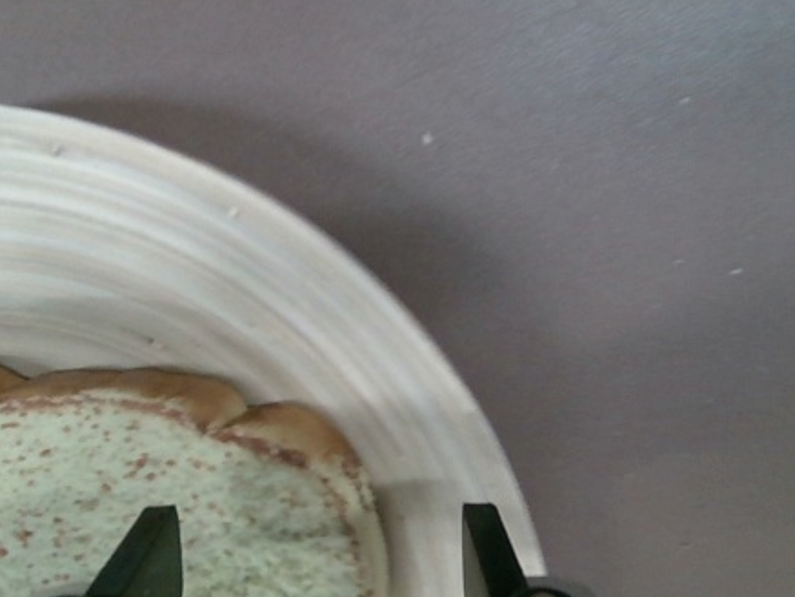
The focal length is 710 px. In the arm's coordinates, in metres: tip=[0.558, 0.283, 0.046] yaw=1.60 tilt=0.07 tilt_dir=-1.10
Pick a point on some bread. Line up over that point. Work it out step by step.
Bread: at (55, 494)
Spot straight below the gripper: (324, 514)
Gap right in the picture: about -0.071 m
Gap up in the picture: about 0.001 m
Picture right, in the arm's axes = (cos(yaw), sin(yaw)) = (cos(1.60), sin(1.60)) = (-0.029, 1.000)
Picture up, in the arm's axes = (-sin(yaw), cos(yaw)) = (-1.000, -0.029)
Move = gap right * picture right + gap up * picture up = -0.071 * (-0.029, 1.000) + 0.001 * (-1.000, -0.029) = (0.001, -0.071) m
Target = tip + move = (0.558, 0.283) + (0.001, -0.071) = (0.559, 0.212) m
Length of the move = sqrt(0.001^2 + (-0.071)^2) = 0.071 m
Lined up already (within 0.02 m)? 0.071 >= 0.02, so no
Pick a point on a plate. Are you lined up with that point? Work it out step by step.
Plate: at (55, 221)
Spot straight below the gripper: (324, 514)
Gap right in the picture: about -0.062 m
Gap up in the picture: about 0.073 m
Picture right, in the arm's axes = (cos(yaw), sin(yaw)) = (cos(1.60), sin(1.60)) = (-0.029, 1.000)
Picture up, in the arm's axes = (-sin(yaw), cos(yaw)) = (-1.000, -0.029)
Move = gap right * picture right + gap up * picture up = -0.062 * (-0.029, 1.000) + 0.073 * (-1.000, -0.029) = (-0.071, -0.064) m
Target = tip + move = (0.558, 0.283) + (-0.071, -0.064) = (0.487, 0.219) m
Length of the move = sqrt((-0.071)^2 + (-0.064)^2) = 0.096 m
Lined up (within 0.02 m)? 0.096 >= 0.02, so no
